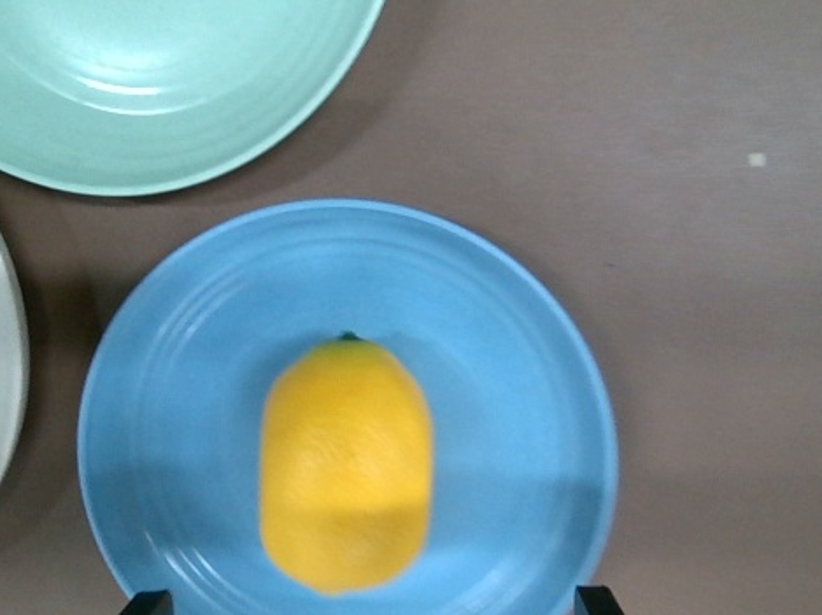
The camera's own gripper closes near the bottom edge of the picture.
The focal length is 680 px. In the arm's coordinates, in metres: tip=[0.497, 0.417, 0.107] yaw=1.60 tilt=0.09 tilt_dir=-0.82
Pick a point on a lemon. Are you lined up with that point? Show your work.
Lemon: at (347, 447)
Spot straight below the gripper: (395, 509)
Gap right in the picture ~ -0.014 m
Gap up in the picture ~ 0.021 m
Picture right, in the arm's axes = (cos(yaw), sin(yaw)) = (cos(1.60), sin(1.60)) = (-0.029, 1.000)
Picture up, in the arm's axes = (-sin(yaw), cos(yaw)) = (-1.000, -0.029)
Move = gap right * picture right + gap up * picture up = -0.014 * (-0.029, 1.000) + 0.021 * (-1.000, -0.029) = (-0.021, -0.015) m
Goal = tip + move = (0.497, 0.417) + (-0.021, -0.015) = (0.476, 0.402) m
Length of the move = sqrt((-0.021)**2 + (-0.015)**2) = 0.026 m
Lined up (within 0.02 m)? 0.026 >= 0.02, so no
